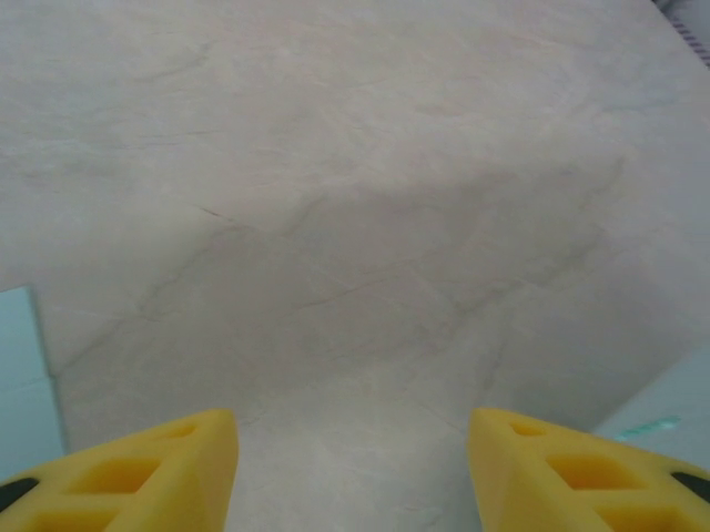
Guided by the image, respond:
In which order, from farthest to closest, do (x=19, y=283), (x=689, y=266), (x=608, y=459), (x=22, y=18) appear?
1. (x=689, y=266)
2. (x=22, y=18)
3. (x=19, y=283)
4. (x=608, y=459)

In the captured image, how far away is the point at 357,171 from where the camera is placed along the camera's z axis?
287mm

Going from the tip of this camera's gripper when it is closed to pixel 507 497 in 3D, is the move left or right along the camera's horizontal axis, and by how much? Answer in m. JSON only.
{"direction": "right", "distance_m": 0.026}

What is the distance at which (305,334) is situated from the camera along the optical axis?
0.227 meters

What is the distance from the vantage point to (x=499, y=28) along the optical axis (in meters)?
0.420

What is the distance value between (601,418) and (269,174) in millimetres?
245

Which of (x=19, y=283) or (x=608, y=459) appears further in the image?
(x=19, y=283)

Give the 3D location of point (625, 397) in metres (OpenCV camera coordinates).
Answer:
(0.169, 0.080, 0.264)

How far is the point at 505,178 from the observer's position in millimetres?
324

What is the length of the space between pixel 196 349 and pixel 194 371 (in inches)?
0.42

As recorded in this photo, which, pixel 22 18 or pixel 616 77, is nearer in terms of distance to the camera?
pixel 22 18

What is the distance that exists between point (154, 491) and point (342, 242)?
0.205 meters

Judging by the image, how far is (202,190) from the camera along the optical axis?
0.816 ft

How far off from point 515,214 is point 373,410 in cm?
17.8

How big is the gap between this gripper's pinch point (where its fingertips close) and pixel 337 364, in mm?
132

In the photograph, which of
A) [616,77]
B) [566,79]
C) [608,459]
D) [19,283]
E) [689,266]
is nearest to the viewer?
[608,459]

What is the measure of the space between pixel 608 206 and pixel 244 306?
293mm

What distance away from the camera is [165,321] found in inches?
8.27

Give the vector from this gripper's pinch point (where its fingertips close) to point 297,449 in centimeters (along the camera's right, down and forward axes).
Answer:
(-2.4, 4.9, 10.8)

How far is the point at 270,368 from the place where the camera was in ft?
0.701

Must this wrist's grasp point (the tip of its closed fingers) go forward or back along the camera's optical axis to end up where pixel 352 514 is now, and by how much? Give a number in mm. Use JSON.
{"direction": "forward", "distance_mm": 101}

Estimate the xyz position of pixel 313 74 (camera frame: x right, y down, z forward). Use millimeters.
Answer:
(-26, -141, 317)

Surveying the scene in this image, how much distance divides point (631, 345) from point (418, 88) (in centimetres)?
24.1

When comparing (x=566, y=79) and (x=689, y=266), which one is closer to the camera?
(x=689, y=266)

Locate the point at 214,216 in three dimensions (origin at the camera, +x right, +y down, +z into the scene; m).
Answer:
(-0.075, -0.028, 0.243)

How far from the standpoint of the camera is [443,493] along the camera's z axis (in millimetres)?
209

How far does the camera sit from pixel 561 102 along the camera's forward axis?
0.391 meters
